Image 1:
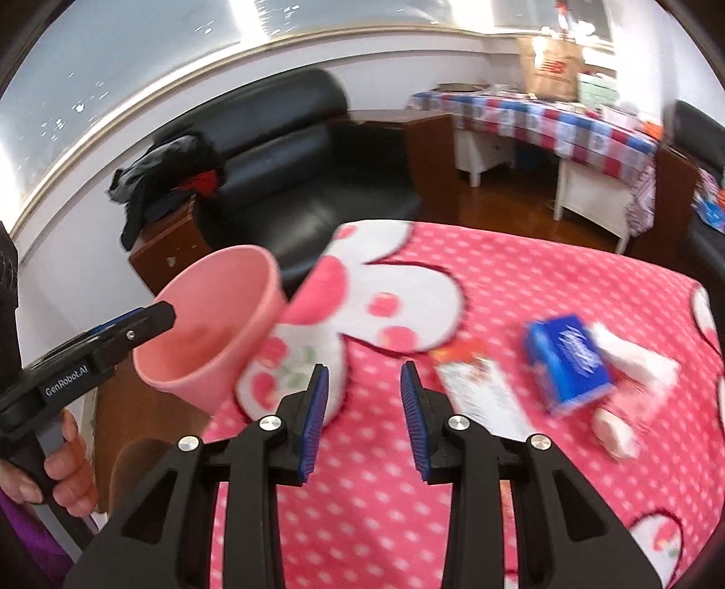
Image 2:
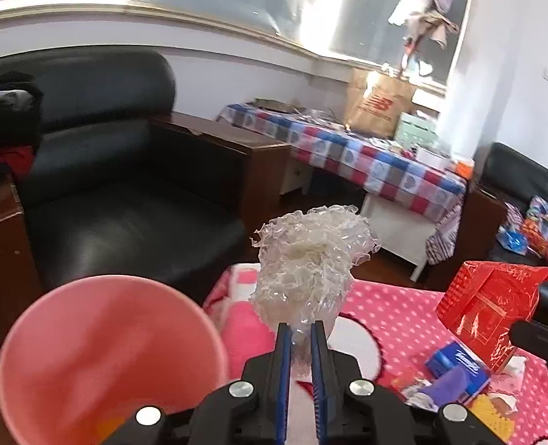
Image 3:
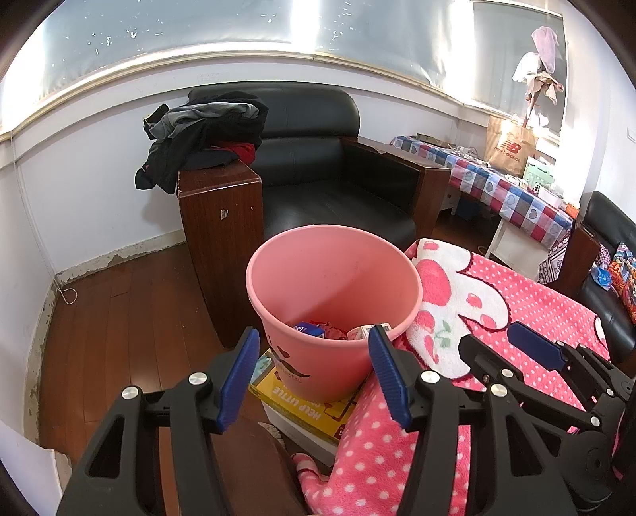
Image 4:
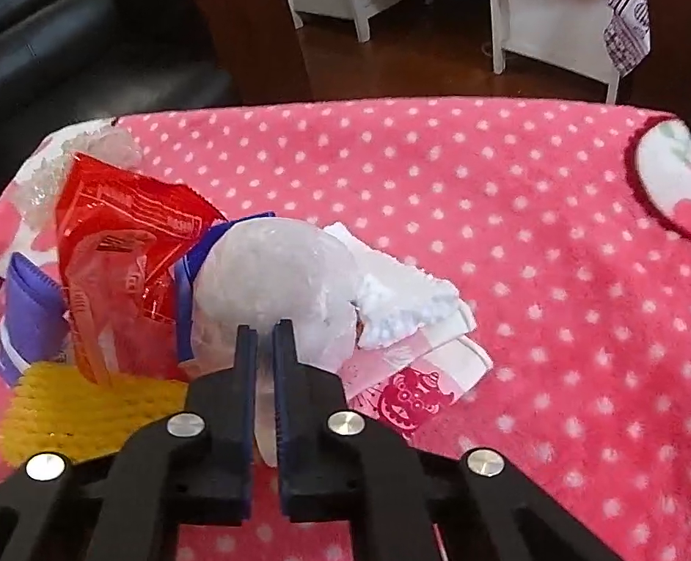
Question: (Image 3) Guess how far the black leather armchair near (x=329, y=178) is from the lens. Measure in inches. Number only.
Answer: 42.2

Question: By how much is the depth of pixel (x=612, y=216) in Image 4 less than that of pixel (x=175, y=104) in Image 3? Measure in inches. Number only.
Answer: 22.4

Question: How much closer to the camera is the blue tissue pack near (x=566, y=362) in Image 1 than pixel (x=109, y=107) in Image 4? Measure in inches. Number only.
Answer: 21.4

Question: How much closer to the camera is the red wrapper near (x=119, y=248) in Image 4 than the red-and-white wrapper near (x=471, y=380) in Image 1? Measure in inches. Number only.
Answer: 0.9

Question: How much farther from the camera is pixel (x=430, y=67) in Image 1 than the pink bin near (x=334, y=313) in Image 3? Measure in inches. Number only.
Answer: 29.3

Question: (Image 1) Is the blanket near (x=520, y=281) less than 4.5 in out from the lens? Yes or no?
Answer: no

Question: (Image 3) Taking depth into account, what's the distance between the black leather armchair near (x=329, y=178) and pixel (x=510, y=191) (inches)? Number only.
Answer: 38.7

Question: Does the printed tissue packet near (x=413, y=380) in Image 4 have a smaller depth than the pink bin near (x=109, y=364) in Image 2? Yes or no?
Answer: yes

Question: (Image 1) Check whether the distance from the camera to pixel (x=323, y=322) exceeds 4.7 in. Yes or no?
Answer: yes

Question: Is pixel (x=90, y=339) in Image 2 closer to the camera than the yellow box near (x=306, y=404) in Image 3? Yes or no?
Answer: yes

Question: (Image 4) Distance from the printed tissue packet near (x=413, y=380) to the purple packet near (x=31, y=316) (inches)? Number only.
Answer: 6.0

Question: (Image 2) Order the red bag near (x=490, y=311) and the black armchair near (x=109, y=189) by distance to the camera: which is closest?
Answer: red bag

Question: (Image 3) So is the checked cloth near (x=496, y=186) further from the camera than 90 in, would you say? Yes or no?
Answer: no

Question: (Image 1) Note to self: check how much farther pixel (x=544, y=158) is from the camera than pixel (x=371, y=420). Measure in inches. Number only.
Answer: 46.0

